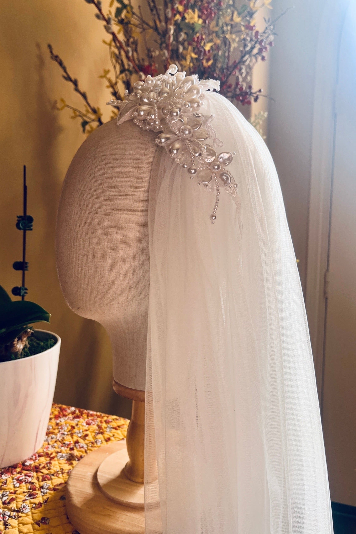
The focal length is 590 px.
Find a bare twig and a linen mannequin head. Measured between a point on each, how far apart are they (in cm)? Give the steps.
Bare twig: pixel (74, 83), depth ≈ 85.1 cm
Linen mannequin head: pixel (109, 240), depth ≈ 56.7 cm
Offset in the image plane ≈ 25.2 cm
Depth offset = 85.1 - 56.7 = 28.4 cm
Total distance = √(offset in the image plane² + depth offset²) = √(25.2² + 28.4²) = 38.0 cm
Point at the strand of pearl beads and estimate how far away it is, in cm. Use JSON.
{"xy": [216, 202], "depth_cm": 54.9}
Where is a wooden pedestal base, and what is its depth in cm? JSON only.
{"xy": [119, 481], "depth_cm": 64.0}
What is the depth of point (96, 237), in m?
0.568
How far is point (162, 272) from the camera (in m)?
0.564
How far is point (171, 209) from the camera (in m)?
0.559
